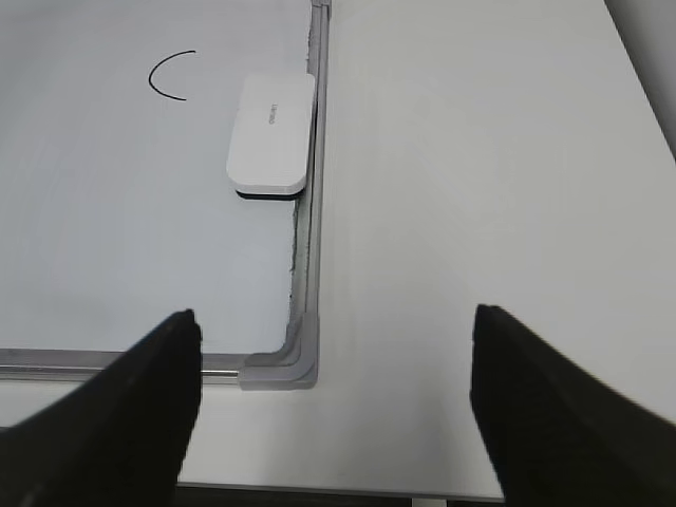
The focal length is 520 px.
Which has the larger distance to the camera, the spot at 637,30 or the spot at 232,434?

the spot at 637,30

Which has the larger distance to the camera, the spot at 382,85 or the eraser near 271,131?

the spot at 382,85

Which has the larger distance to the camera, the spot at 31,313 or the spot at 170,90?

the spot at 170,90

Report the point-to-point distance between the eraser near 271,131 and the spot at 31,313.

about 203mm

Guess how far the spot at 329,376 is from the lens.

about 314mm

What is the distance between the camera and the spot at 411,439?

about 294mm

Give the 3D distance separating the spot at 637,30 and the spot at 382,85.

about 299mm

